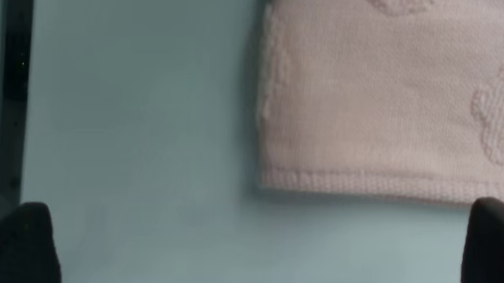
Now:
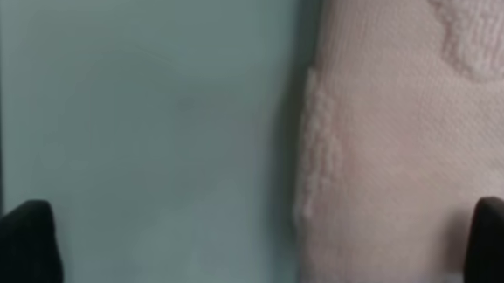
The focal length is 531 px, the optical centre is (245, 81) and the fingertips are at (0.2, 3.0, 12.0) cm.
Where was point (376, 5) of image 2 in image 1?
out of view
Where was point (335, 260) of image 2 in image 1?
[287, 152]
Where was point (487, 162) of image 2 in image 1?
[404, 82]
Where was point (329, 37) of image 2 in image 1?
out of view
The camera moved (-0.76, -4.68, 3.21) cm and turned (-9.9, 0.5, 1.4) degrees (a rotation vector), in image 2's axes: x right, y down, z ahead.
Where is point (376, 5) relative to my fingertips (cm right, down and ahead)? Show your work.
Match in image 1: out of view, so can't triangulate
Depth by eye ≈ 10.9 cm
Right of the camera = (x - centre x) * depth / focal length = (376 - 245) * 10.9 / 531 = 2.7 cm
Down from the camera = (y - centre y) * depth / focal length = (5 - 81) * 10.9 / 531 = -1.6 cm
Offset = (right, down, depth) - fingertips = (2.7, -1.6, 10.9) - (0.2, 3.0, 12.0) = (2.5, -4.6, -1.1) cm
If I closed now, would that point be between the fingertips? no
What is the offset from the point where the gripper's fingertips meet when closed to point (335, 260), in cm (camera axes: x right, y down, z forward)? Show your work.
Match in image 1: (287, 152)
Lens distortion: small
Without the rotation = (287, 152) rotated by (9.9, -0.5, -1.4) degrees = (283, 59)
Shift in y = 59 - 260 = -201 px
Pixels from centre = 59 - 81 = -22 px
Depth = (focal length * move down - pixels from centre * move ahead) / shift = (531 * (-4.68) - (-22) * 3.21) / (-201) = (-2485.08 - (-70.62)) / (-201) = -2414.46 / (-201) = 12.0 cm
Right of the camera = (x - centre x) * depth / focal length = (335 - 245) * 12.0 / 531 = 2.0 cm
Down from the camera = (y - centre y) * depth / focal length = (260 - 81) * 12.0 / 531 = 4.0 cm
Offset = (right, down, depth) - fingertips = (2.0, 4.0, 12.0) - (0.2, 3.0, 12.0) = (1.8, 1.0, 0.0) cm
If I closed now, would that point be between the fingertips? yes
